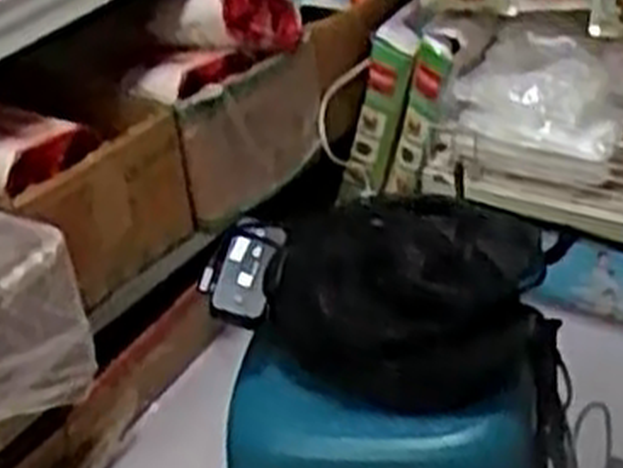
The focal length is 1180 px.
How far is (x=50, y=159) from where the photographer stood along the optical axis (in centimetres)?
119.5

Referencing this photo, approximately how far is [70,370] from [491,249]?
439mm

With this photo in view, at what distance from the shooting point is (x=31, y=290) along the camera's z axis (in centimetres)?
112.3

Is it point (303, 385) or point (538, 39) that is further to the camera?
point (538, 39)

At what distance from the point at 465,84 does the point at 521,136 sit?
9.2cm

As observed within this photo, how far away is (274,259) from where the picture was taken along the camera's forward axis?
1.011m

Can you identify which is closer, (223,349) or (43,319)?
(43,319)

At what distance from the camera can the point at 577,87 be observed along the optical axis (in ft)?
4.887

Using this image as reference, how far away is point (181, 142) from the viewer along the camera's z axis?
4.350ft

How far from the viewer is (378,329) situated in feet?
3.218

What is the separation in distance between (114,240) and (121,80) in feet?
0.588

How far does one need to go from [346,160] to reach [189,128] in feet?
0.967

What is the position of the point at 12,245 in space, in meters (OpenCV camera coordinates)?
(-0.279, 0.012, 1.137)

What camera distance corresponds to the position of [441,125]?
4.869 ft

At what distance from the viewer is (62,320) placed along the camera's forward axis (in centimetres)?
115.4

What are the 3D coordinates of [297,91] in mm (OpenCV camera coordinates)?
(-16, -170, 1429)

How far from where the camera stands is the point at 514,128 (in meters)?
1.405

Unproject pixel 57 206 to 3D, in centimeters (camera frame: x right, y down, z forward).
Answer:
(-26.4, -2.7, 126.2)

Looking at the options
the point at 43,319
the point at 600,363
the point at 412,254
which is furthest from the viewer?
the point at 600,363

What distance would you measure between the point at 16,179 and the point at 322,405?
1.317 ft

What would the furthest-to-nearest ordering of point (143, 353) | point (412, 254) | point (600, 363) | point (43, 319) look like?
1. point (600, 363)
2. point (143, 353)
3. point (43, 319)
4. point (412, 254)

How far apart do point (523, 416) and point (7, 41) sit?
67.0 cm
